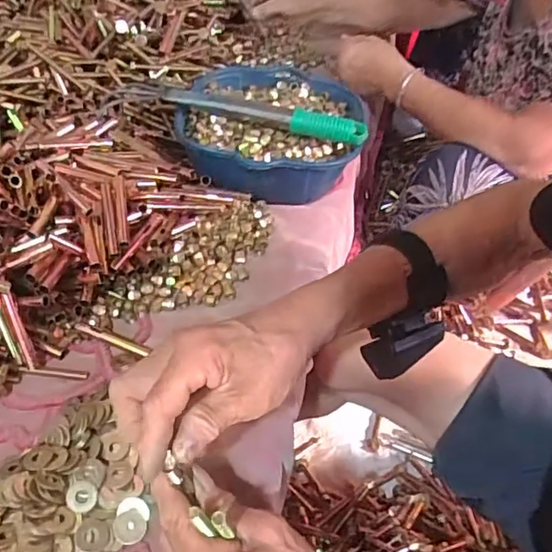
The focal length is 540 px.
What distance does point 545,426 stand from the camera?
527 millimetres

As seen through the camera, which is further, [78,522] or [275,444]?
[275,444]

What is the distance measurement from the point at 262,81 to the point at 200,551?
631 millimetres

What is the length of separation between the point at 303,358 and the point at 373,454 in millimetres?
660

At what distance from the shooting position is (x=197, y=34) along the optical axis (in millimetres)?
878

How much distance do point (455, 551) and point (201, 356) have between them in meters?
0.567

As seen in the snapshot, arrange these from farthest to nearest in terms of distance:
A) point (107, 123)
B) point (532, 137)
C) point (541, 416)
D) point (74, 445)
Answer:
point (532, 137)
point (107, 123)
point (541, 416)
point (74, 445)

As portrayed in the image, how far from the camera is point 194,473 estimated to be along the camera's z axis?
0.360 metres

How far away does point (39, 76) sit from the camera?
0.775 m

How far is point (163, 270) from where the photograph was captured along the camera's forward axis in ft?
1.888

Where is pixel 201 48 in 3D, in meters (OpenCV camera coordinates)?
(-0.124, -0.348, 0.877)

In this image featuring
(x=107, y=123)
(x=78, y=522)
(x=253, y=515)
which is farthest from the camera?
(x=107, y=123)

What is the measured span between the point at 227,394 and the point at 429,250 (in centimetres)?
19.1

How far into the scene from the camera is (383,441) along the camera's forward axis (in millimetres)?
952

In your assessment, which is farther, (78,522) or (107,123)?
(107,123)

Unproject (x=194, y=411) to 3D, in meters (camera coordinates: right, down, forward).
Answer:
(-0.053, 0.087, 0.333)

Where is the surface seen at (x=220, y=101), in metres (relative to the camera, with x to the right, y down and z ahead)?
(-0.071, -0.201, 0.658)

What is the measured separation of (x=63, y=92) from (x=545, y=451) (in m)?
0.747

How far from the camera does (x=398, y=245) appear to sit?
1.407ft

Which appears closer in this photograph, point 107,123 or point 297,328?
point 297,328

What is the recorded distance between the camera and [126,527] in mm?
389

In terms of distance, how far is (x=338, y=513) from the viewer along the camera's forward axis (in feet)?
2.580

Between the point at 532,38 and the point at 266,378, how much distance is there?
2.347 feet
